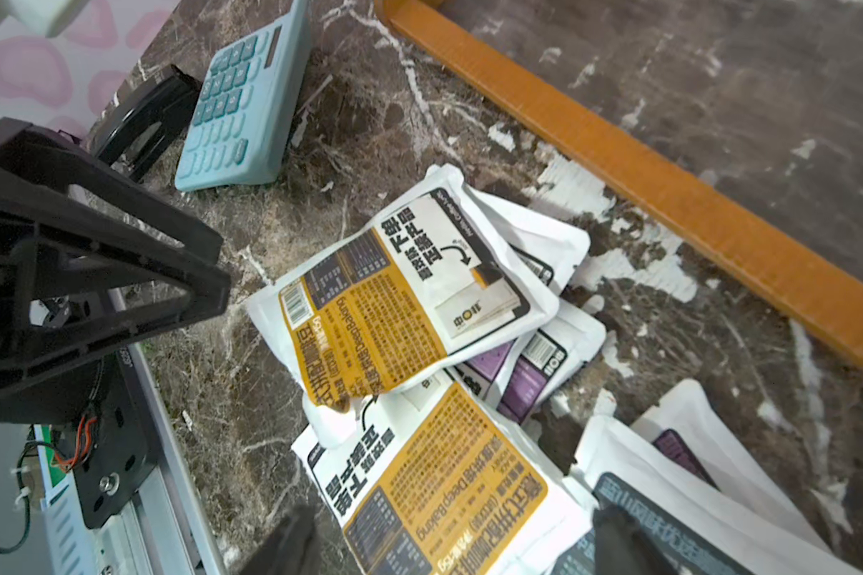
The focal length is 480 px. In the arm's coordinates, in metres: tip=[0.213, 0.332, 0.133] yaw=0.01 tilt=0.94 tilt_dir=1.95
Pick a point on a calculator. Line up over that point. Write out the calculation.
Calculator: pixel (249, 92)
Spot straight below the gripper: (569, 508)
Gap right in the image ~ -0.207 m
Gap up in the image ~ 0.244 m
Image right, in the arm's axes = (cos(yaw), sin(yaw)) = (cos(0.01), sin(0.01)) = (1.000, 0.010)
Image up, in the arm's axes = (-sin(yaw), cos(yaw)) = (-0.010, 1.000)
Move = gap right * image right + gap up * image up = -0.207 * (1.000, 0.010) + 0.244 * (-0.010, 1.000) = (-0.209, 0.242) m
New position = tip + move = (0.213, 0.332) + (-0.209, 0.242) = (0.004, 0.574) m
Length of the move = sqrt((-0.209)**2 + 0.242**2) = 0.320 m
Already lined up (within 0.02 m)? 0.320 >= 0.02, so no
